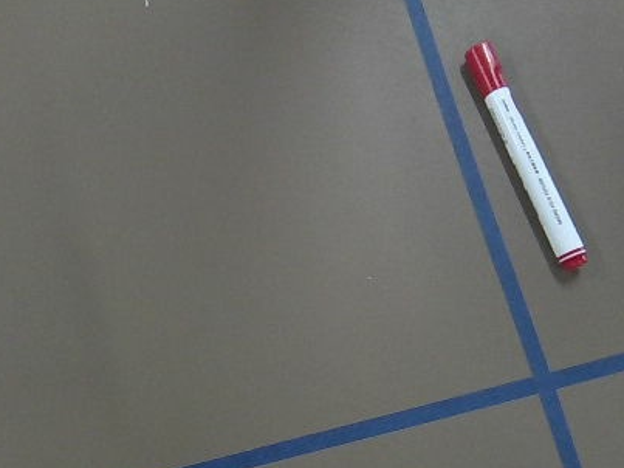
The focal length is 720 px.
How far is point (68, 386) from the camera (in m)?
0.422
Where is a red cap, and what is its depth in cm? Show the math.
Position in the image: (483, 61)
Edges: (475, 44), (494, 88)
Span in the image = √((494 - 475)² + (88 - 44)²) = 48 px
Actual span ≈ 3.0 cm
Distance = focal length · actual span / span in the image = 720 · 3.0 / 48 = 45.0 cm
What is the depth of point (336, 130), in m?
0.438
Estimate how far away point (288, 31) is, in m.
0.449
